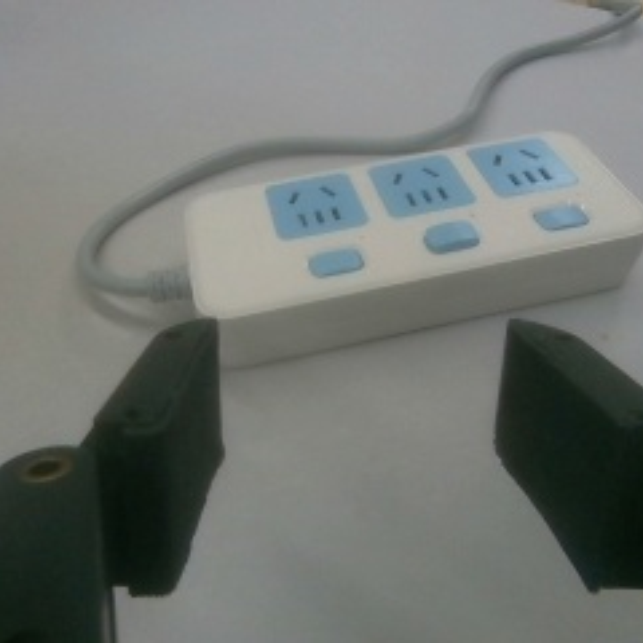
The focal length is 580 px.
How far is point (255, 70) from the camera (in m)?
0.355
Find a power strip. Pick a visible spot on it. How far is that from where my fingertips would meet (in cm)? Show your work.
Where the fingertips would meet: pixel (352, 366), depth ≈ 11.2 cm
Power strip: pixel (419, 242), depth ≈ 20.5 cm
Ahead = object depth - fingertip depth = 20.5 - 11.2 = 9.3 cm
Right of the fingertips ≈ 3.1 cm
Down from the fingertips ≈ -3.7 cm
Straight-line distance = √(ahead² + right² + down²) = √(9.3² + 3.1² + (-3.7)²) = 10.5 cm
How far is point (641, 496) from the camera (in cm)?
7.0
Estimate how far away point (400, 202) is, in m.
0.220
